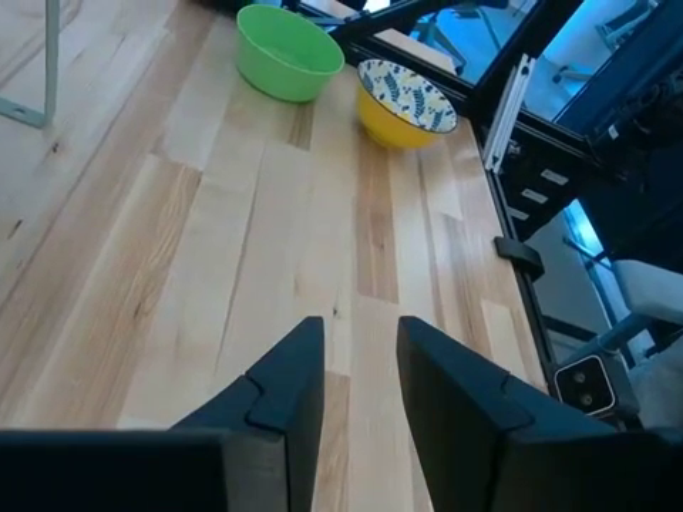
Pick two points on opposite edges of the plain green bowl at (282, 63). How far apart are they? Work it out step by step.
Actual size ~ 9.8 cm
Opposite edges: (239, 33), (330, 78)
Size in pixels = sqrt((330 - 239)**2 + (78 - 33)**2) = 102 px
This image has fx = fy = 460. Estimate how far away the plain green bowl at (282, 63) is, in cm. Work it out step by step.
Distance = focal length * actual size / size in pixels = 460 * 9.8 / 102 = 44.2 cm
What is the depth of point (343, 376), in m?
0.314
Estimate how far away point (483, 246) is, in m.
0.477
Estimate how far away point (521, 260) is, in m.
0.480
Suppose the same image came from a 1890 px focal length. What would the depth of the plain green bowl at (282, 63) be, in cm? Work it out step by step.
Distance = focal length * actual size / size in pixels = 1890 * 9.8 / 102 = 181.6 cm
